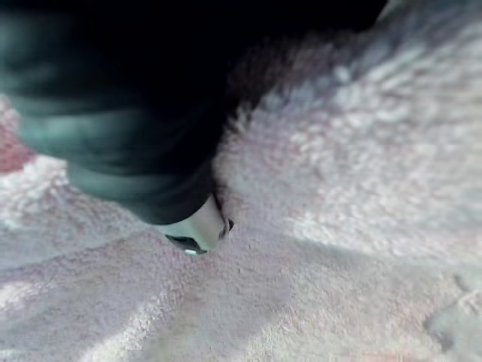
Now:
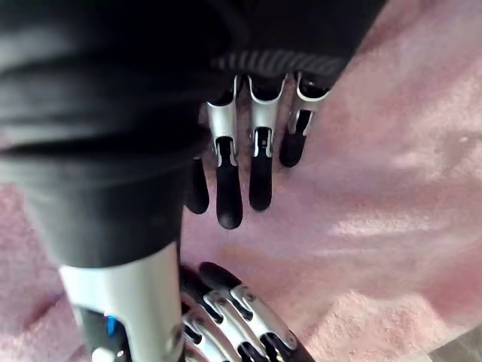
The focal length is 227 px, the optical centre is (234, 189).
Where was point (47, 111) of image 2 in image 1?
moved
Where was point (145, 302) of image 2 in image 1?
moved
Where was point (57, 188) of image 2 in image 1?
moved
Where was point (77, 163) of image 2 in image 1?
moved
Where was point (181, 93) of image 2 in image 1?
on the gripper
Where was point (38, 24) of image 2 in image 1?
moved
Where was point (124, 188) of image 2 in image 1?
on the gripper
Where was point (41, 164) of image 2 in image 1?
moved
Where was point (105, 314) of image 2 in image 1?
moved
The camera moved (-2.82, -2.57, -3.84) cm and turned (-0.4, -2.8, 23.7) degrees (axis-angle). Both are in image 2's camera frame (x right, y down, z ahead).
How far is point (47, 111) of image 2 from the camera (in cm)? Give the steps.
Match in image 1: it moved, so can't triangulate
Depth by eye ≈ 4.9 cm
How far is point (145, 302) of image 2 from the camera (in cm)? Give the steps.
Match in image 1: it moved, so can't triangulate
Depth by eye ≈ 7.4 cm
